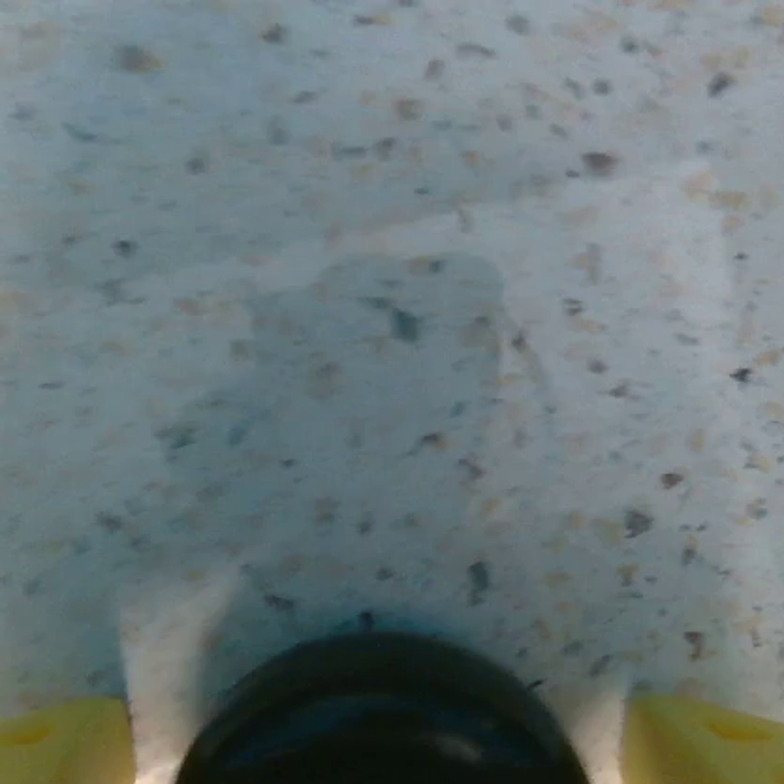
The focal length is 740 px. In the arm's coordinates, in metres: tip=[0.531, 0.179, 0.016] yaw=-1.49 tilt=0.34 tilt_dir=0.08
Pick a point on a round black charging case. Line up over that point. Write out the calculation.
Round black charging case: pixel (384, 771)
Where the gripper would land: (374, 732)
Offset right in the image ≈ 0.000 m
Offset up in the image ≈ 0.005 m, ignoring height (the point only appears below the landing spot because of the viewpoint)
Image right, in the arm's axes = (cos(yaw), sin(yaw)) = (cos(-1.49), sin(-1.49)) = (0.081, -0.997)
Image up, in the arm's axes = (-sin(yaw), cos(yaw)) = (0.997, 0.081)
Move = offset right × image right + offset up × image up = 0.000 × (0.081, -0.997) + 0.005 × (0.997, 0.081) = (0.005, 0.000) m
Target = tip + move = (0.531, 0.179) + (0.005, 0.000) = (0.536, 0.179) m
Distance to move = √(0.005² + 0.000²) = 0.005 m
Lined up to begin with (within 0.02 m)? 0.005 < 0.02, so yes
